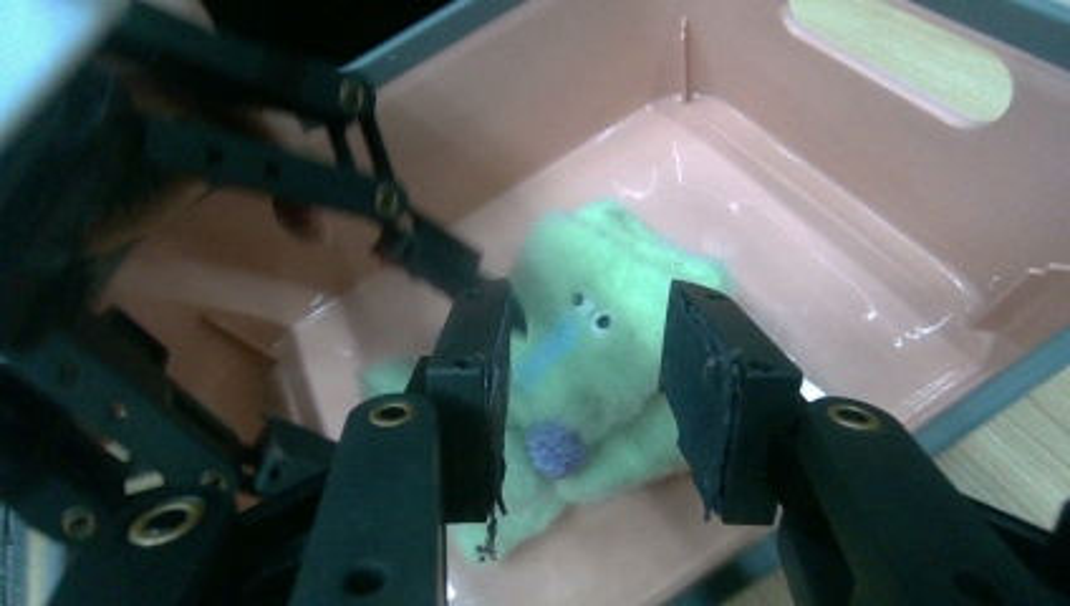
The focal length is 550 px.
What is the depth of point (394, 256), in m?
0.127
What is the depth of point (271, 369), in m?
0.240
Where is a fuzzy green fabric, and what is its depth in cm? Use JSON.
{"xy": [589, 427], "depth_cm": 15.2}
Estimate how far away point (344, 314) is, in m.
0.246
